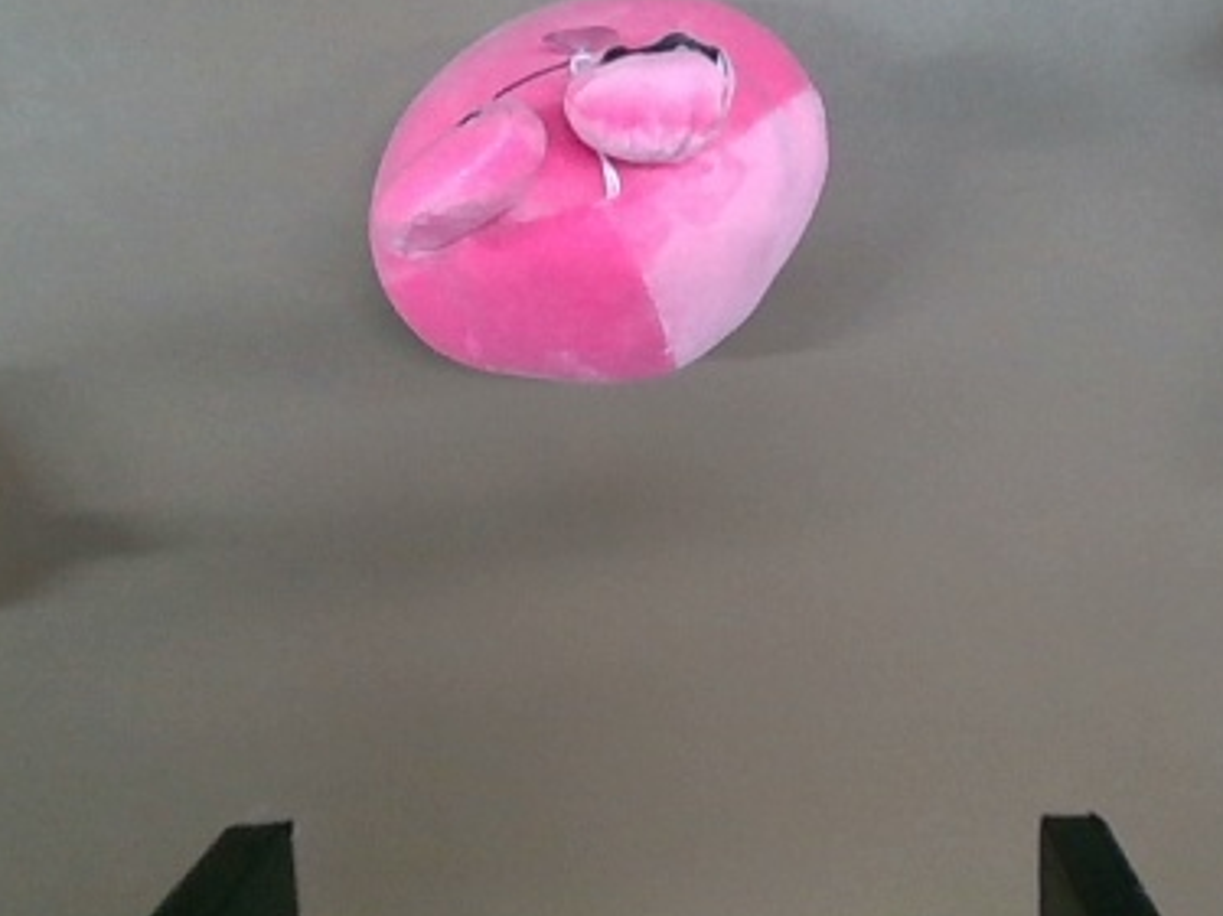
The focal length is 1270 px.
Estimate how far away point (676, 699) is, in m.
0.633
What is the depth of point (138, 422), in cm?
60.7
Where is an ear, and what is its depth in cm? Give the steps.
Pixel: (468, 180)
Edge pixels: (376, 239), (544, 127)
Span in the image = sqrt((544 - 376)^2 + (239 - 127)^2) = 202 px
Actual span ≈ 6.6 cm
Depth = focal length * actual span / span in the image = 1270 * 6.6 / 202 = 41.5 cm
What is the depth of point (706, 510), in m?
0.610
